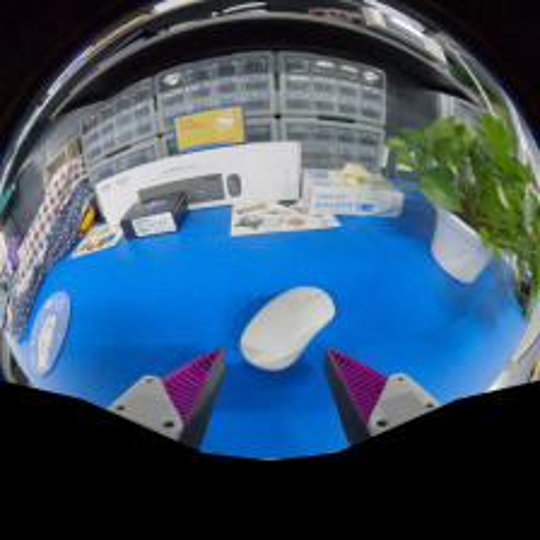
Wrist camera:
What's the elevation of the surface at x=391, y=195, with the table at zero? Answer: 5.5 cm
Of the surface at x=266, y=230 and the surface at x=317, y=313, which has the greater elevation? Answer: the surface at x=317, y=313
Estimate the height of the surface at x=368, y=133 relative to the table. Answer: 16.9 cm
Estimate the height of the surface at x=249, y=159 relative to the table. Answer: 10.7 cm
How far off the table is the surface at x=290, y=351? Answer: 2.1 cm
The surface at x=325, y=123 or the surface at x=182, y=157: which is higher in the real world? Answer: the surface at x=325, y=123
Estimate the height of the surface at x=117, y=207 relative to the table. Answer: 5.2 cm
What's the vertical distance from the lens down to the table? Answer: 21.1 cm
